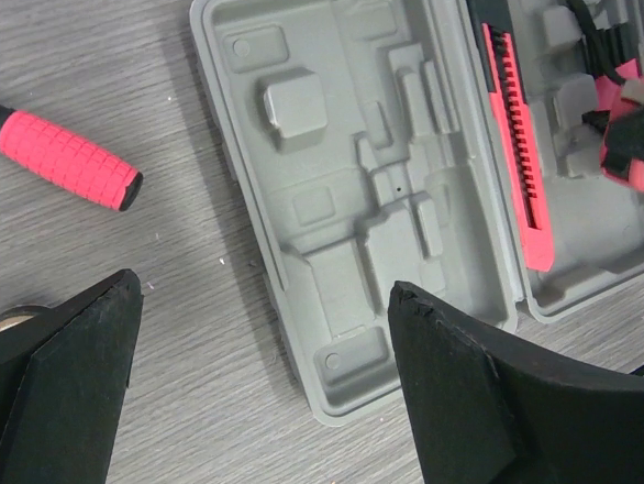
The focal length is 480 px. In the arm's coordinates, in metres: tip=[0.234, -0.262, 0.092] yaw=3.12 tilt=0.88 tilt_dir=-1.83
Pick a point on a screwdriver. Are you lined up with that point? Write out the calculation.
Screwdriver: pixel (62, 157)
Spot straight below the gripper: (217, 265)
Gap right in the picture ≈ -0.066 m
Gap up in the picture ≈ 0.046 m
Picture right, in the arm's axes = (cos(yaw), sin(yaw)) = (cos(3.12), sin(3.12)) = (-1.000, 0.022)
Picture up, in the arm's axes = (-sin(yaw), cos(yaw)) = (-0.022, -1.000)
Move = gap right × picture right + gap up × picture up = -0.066 × (-1.000, 0.022) + 0.046 × (-0.022, -1.000) = (0.065, -0.047) m
New position = tip + move = (0.234, -0.262) + (0.065, -0.047) = (0.299, -0.309) m
Length of the move = √(0.065² + (-0.047)²) = 0.080 m
Lined up (within 0.02 m)? 0.080 ≥ 0.02, so no
